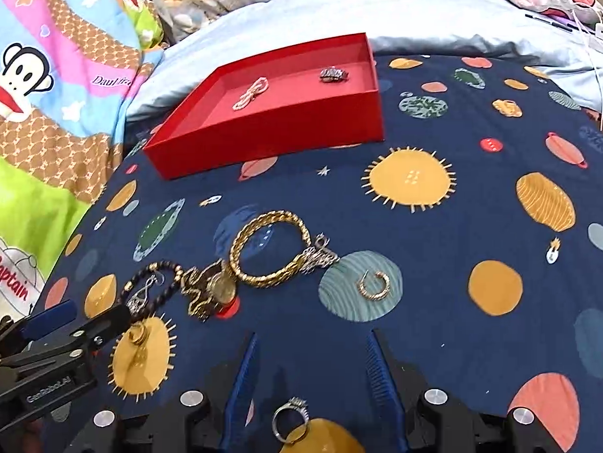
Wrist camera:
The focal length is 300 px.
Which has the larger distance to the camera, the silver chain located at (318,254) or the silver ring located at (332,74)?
the silver ring
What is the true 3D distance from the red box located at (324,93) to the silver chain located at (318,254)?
9.8 inches
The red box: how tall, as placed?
2.0 inches
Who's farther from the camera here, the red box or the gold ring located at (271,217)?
the red box
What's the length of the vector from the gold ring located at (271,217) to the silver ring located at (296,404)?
5.3 inches
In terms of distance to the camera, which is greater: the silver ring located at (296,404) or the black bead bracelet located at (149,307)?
the black bead bracelet
